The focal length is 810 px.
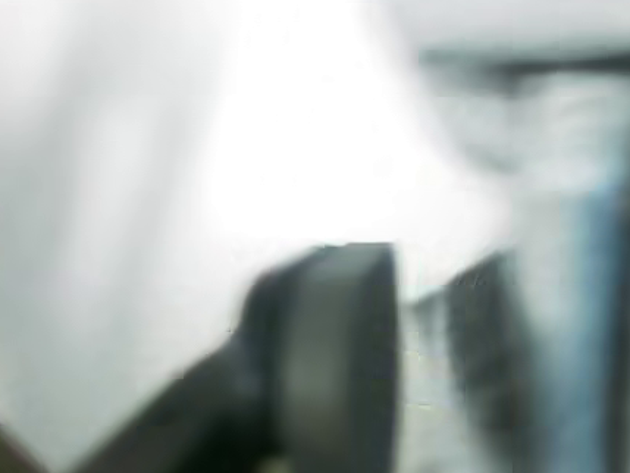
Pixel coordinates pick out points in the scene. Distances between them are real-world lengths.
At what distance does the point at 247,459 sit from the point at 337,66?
0.139 m

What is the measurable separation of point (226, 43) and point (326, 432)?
0.159 meters

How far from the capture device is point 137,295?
0.822 feet

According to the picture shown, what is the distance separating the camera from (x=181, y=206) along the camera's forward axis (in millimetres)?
238

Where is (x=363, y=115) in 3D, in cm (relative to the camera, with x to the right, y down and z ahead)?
(1.3, -2.9, 20.4)

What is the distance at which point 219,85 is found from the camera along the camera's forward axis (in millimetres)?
228

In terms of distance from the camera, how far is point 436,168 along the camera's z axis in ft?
0.612

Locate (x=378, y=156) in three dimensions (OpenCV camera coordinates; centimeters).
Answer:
(1.6, -1.9, 20.2)

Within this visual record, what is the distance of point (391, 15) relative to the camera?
19.8 centimetres

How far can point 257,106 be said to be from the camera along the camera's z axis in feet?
0.728

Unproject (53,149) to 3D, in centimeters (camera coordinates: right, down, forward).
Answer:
(-6.8, -2.3, 26.1)

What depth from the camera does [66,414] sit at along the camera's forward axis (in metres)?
0.268

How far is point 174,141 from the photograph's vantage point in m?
0.237

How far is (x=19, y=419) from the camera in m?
0.277
